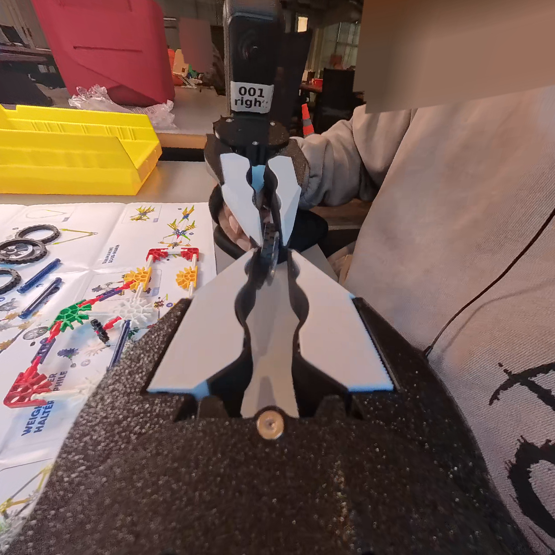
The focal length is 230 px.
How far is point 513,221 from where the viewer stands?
146 millimetres

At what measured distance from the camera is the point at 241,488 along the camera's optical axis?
4.3cm

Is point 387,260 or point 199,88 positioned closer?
point 387,260

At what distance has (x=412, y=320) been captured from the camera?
18.8 cm

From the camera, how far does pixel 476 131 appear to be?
17.3 cm

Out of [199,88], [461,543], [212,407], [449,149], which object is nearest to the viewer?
[461,543]

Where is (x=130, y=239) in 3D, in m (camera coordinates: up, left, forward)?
(0.054, 0.212, 0.336)

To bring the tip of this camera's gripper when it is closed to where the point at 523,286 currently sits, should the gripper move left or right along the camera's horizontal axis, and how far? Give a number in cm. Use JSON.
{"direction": "right", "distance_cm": 14.7}

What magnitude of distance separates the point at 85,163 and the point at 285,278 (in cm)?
38.9

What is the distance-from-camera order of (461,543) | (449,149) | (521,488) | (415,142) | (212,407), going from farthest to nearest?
(415,142) > (449,149) > (521,488) > (212,407) > (461,543)

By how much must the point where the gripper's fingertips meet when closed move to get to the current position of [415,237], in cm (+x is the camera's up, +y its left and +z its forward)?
(2.1, -12.2, 5.3)

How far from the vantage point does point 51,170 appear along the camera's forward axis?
0.385 m

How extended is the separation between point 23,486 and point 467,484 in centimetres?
22.7

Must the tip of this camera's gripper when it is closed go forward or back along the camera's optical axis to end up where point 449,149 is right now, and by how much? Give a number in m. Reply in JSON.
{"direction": "forward", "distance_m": 0.038}

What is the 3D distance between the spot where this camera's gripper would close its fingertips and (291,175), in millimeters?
93

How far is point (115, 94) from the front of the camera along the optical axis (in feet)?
2.588

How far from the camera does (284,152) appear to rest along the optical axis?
0.732ft

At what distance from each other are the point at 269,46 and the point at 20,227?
404 mm

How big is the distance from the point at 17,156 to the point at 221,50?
4.849 meters

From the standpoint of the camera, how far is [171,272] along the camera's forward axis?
0.293 meters

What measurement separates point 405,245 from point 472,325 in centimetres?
8.4

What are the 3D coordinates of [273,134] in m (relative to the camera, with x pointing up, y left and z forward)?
(0.138, 0.004, 0.226)

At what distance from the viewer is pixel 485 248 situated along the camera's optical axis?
0.519 feet

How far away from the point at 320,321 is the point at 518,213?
15.6 centimetres

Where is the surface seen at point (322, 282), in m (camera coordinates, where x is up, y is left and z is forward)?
(-0.002, -0.020, 0.105)

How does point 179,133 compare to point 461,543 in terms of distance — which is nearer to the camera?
point 461,543

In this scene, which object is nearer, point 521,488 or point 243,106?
point 521,488
